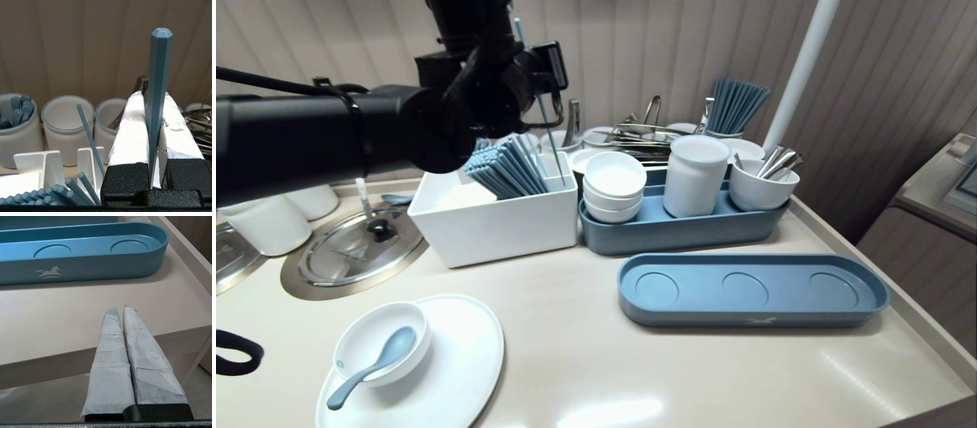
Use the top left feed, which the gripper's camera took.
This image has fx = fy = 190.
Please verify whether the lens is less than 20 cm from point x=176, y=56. nope
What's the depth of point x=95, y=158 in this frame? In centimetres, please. That's 33.2 cm.
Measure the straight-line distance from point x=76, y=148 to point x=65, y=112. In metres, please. About 0.087 m apart.
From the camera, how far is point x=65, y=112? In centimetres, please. Roughly 43.9 cm from the viewpoint.
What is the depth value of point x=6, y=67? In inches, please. That's 16.1 in.
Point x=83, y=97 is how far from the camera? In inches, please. That's 17.2 in.
